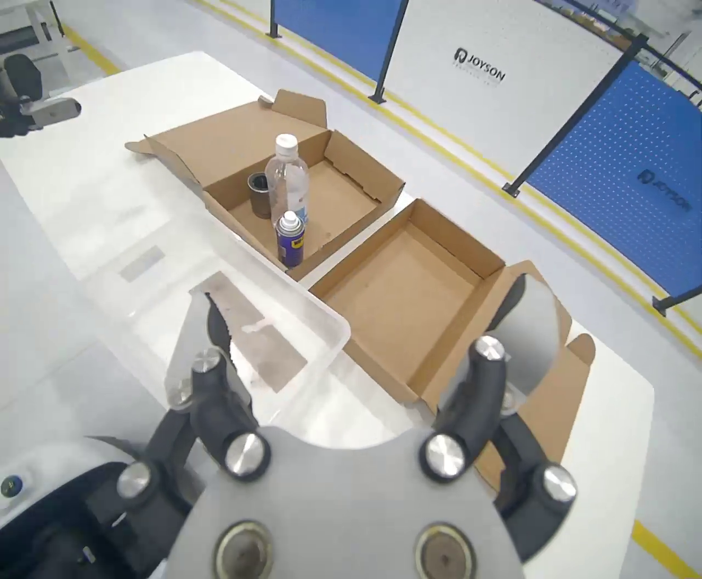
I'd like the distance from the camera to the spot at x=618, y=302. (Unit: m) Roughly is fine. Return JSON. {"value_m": 1.8}
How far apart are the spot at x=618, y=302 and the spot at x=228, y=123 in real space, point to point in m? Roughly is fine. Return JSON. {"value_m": 2.6}
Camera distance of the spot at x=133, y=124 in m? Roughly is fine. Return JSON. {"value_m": 0.6}
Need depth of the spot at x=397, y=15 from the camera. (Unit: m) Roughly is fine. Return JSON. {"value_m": 1.9}
